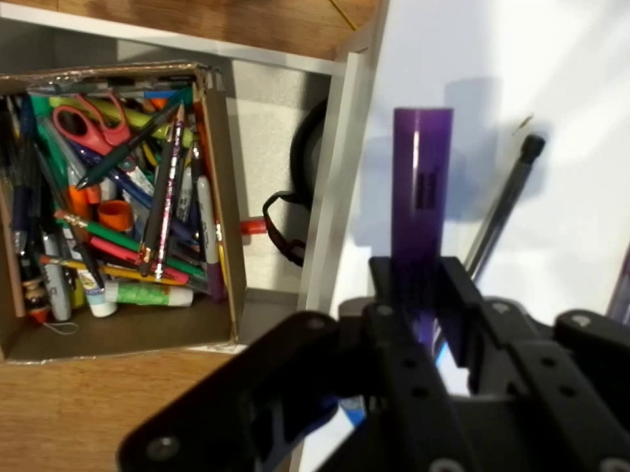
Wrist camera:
Q: Depth estimate for the thick purple marker seen at [422, 170], please. Give it in cm. Answer in JSON.
A: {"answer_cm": 14.7}
Q: How far back from the surface at [459, 297] is the thin dark pencil seen at [504, 202] along the optical axis? Give it in cm. Answer in JSON.
A: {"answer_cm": 6.6}
Q: Between the surface at [498, 43] and the surface at [141, 346], which is at greater depth? Answer in JSON.
A: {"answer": "surface at [141, 346]"}
Q: The surface at [411, 382]: less than 4 cm from camera? Answer in JSON.
A: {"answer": false}
Q: How far is the thin dark pencil seen at [504, 202] from the thick purple marker seen at [422, 170]? Give it in cm. Answer in JSON.
A: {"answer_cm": 7.6}
